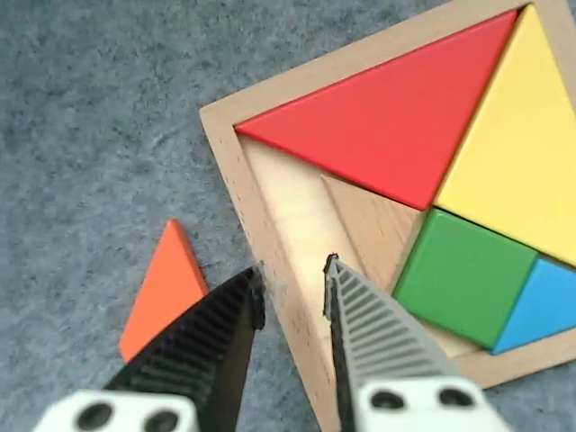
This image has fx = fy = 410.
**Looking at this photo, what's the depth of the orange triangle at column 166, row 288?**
Measured from the camera, the orange triangle at column 166, row 288 is 5.5 in away.

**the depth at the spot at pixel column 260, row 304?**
The distance between the lens and the spot at pixel column 260, row 304 is 4.9 in.

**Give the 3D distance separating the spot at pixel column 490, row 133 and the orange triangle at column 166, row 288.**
The straight-line distance between the spot at pixel column 490, row 133 and the orange triangle at column 166, row 288 is 4.6 in.

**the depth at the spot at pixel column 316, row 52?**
The distance from the camera to the spot at pixel column 316, row 52 is 5.5 in.

